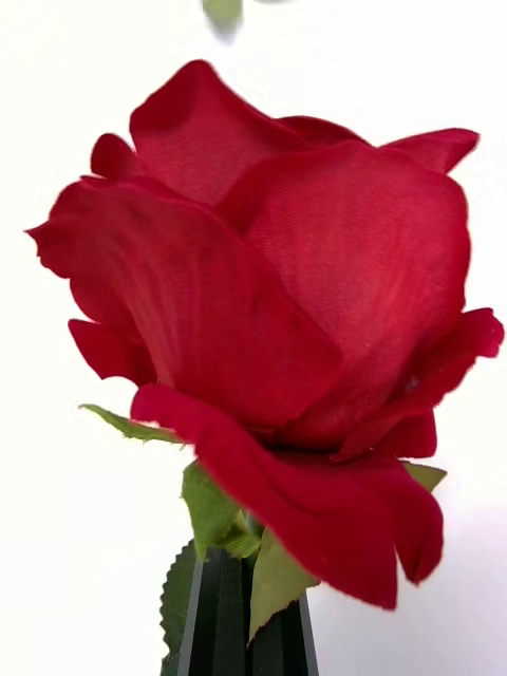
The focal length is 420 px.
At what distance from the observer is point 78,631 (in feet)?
0.556

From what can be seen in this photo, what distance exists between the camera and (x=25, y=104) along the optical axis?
9.32 inches

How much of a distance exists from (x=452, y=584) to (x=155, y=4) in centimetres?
38.0

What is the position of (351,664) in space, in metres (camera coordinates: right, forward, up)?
(0.044, 0.178, -0.143)

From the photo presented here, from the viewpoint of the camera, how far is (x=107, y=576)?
17.6 centimetres

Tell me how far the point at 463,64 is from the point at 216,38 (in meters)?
0.175

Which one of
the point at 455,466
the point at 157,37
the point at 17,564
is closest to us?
the point at 17,564

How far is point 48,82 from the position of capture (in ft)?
0.796

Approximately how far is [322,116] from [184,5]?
12.2cm

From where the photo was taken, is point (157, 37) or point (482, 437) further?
point (157, 37)

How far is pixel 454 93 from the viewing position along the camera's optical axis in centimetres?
28.3

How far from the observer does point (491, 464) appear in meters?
0.212

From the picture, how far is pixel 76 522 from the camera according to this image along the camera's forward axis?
7.11 inches

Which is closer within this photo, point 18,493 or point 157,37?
point 18,493

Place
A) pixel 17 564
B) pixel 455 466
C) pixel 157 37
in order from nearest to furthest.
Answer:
pixel 17 564 < pixel 455 466 < pixel 157 37

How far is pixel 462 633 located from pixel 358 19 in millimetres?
377

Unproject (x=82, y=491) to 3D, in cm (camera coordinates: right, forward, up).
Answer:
(-7.5, 18.4, -6.9)

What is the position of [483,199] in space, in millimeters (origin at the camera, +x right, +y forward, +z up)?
(147, 260, 88)

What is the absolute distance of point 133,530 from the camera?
18.3 cm

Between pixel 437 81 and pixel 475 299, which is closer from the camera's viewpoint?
pixel 475 299

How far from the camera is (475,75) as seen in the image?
29.0 cm

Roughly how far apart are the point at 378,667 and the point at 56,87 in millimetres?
346

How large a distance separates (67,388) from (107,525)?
0.214 ft
